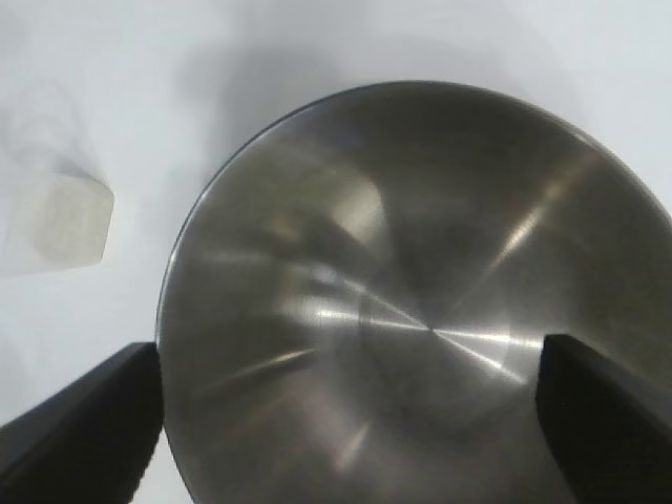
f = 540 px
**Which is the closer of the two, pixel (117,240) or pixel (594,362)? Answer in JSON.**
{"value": "pixel (594,362)"}

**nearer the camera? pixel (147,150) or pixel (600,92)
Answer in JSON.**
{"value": "pixel (600,92)"}

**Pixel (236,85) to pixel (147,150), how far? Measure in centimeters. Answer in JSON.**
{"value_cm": 7.0}

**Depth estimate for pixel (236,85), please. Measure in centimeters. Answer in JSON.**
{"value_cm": 31.4}

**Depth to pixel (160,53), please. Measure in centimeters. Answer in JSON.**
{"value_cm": 33.5}

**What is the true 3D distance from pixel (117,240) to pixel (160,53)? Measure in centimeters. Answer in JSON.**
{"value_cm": 11.9}

